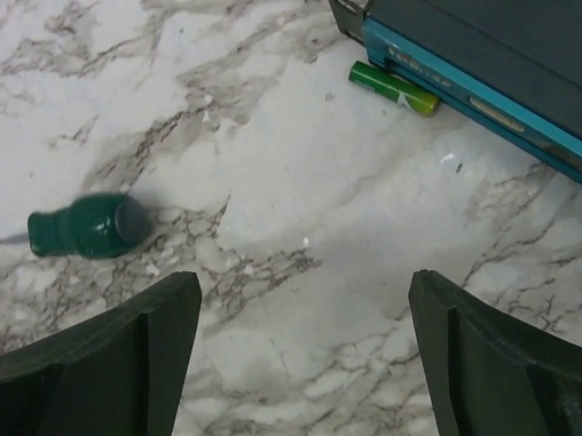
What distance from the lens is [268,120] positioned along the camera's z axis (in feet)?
0.757

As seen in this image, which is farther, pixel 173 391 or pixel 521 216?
pixel 521 216

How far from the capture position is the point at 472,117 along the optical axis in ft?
0.661

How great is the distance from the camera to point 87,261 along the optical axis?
25.7 cm

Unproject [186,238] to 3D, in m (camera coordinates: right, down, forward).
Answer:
(-0.055, 0.011, 0.241)

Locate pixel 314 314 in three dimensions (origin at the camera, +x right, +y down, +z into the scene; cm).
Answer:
(1.2, 4.8, 22.3)

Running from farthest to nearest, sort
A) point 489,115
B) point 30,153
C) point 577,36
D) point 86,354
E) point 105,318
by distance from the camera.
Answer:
point 30,153
point 489,115
point 577,36
point 105,318
point 86,354

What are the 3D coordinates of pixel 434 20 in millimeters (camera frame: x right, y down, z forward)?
(55, -76, 168)

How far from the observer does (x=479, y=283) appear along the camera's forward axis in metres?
0.203

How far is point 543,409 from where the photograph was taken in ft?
0.197

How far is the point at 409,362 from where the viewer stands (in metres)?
0.211

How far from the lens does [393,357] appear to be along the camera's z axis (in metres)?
0.213

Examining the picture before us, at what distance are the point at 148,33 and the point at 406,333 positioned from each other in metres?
0.207

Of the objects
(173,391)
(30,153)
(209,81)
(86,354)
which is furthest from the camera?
(30,153)

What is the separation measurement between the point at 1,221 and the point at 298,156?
0.181 meters

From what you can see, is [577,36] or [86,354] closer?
[86,354]

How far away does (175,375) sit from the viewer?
5.04 inches

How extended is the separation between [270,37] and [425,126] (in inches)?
3.58

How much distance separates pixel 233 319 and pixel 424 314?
12.6 centimetres

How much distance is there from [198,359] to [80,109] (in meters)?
0.153

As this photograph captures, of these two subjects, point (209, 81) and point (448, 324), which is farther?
point (209, 81)

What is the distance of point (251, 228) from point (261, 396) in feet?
0.283

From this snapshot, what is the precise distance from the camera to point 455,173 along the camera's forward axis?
207 mm
